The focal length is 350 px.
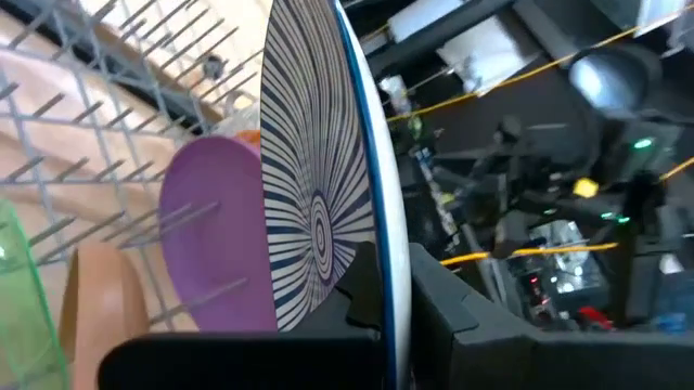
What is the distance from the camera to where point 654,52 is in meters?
2.871

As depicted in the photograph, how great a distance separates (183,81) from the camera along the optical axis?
0.565 m

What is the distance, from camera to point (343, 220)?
128 millimetres

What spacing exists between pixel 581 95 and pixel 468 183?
3405 mm

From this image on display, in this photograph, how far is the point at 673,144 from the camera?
1.151ft

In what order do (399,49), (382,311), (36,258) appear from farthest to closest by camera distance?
1. (399,49)
2. (36,258)
3. (382,311)

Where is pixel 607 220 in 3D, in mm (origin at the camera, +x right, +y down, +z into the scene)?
(290, 25, 392)

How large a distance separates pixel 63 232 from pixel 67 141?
0.335 feet

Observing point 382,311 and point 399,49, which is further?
point 399,49

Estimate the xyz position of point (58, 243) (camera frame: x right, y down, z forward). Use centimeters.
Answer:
(-26.8, 4.1, 31.8)

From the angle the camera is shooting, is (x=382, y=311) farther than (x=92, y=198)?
No

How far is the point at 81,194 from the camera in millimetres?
354

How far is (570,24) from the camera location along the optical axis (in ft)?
10.698

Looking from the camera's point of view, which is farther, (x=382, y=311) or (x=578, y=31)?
(x=578, y=31)

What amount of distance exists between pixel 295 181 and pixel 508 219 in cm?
28.0

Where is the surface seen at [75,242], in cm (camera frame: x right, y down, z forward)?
(-26.2, 4.2, 33.1)

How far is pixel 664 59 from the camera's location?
2.829m

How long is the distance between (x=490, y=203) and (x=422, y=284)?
34.2 cm

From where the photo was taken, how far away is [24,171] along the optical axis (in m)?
0.313

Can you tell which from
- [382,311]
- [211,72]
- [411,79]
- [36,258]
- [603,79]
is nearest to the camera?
[382,311]

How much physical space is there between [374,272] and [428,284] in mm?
13

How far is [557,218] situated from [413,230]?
8.554 ft

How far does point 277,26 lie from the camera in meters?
0.151
